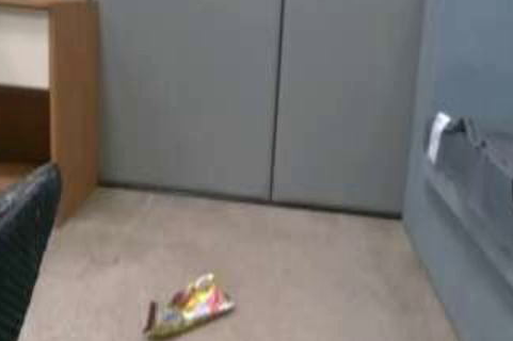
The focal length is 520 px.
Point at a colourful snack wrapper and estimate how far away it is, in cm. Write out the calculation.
Pixel: (189, 306)
Opposite edges: (176, 292), (193, 327)
Span in pixels = sqrt((193 - 176)^2 + (327 - 292)^2) = 39 px
True span: about 6.8 cm
Depth = focal length * true span / span in pixels = 520 * 6.8 / 39 = 90.7 cm
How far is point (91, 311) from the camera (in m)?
0.97
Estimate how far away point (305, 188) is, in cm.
149.9
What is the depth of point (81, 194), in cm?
142.1
